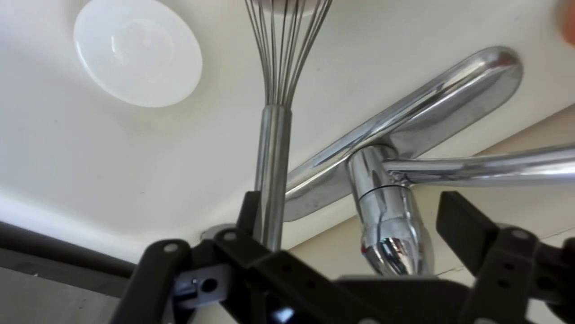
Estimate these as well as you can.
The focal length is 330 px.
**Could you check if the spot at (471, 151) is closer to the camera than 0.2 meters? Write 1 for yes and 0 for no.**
0

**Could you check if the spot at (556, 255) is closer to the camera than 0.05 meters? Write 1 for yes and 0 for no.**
0

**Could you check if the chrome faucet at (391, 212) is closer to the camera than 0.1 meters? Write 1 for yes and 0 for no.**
0

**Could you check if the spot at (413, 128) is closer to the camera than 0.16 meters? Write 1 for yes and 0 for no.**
0

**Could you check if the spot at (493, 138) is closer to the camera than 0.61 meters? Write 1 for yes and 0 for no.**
1

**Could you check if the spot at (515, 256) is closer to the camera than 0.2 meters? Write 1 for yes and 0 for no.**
1

